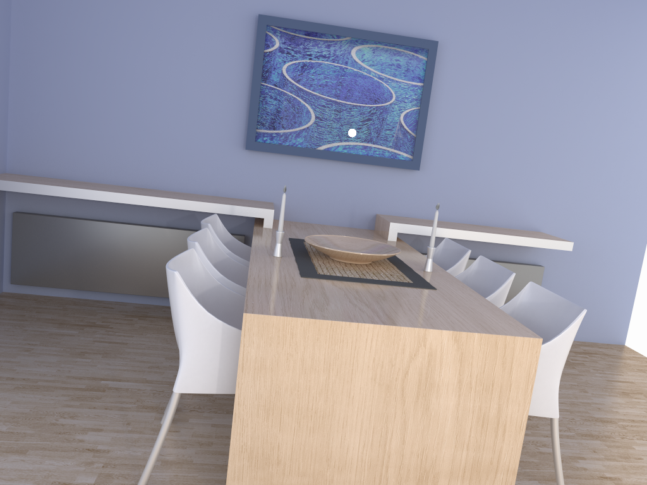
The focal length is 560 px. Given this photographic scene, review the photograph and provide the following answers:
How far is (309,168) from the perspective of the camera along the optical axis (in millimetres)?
4034

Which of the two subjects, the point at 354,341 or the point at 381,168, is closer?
the point at 354,341

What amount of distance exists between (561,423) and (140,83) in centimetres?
333

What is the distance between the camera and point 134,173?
3.91 metres

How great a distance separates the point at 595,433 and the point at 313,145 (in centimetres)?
246

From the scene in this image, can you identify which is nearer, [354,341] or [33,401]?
[354,341]

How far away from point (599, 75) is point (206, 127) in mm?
2895

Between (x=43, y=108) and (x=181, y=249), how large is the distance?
130cm

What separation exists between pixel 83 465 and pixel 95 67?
2.70 metres

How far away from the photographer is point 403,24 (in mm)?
3927

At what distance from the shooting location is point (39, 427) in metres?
2.29

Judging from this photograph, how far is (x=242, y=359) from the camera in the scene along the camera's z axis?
179cm

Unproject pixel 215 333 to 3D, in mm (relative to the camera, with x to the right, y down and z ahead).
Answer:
(-370, 312, 1925)

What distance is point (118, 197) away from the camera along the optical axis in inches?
137

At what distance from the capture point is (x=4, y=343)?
3083 millimetres

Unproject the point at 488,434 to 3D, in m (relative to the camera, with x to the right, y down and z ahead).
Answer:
(0.57, 0.66, 1.93)

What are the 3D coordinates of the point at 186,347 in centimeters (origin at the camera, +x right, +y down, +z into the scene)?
(-47, 36, 193)

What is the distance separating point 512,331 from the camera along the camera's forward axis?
1.93 meters

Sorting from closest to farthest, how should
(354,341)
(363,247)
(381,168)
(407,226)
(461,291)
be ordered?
(354,341)
(461,291)
(363,247)
(407,226)
(381,168)

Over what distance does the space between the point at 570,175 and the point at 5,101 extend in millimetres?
4031

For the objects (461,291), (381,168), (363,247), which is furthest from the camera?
(381,168)

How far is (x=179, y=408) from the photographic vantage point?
2589mm

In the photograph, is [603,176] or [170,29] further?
[603,176]
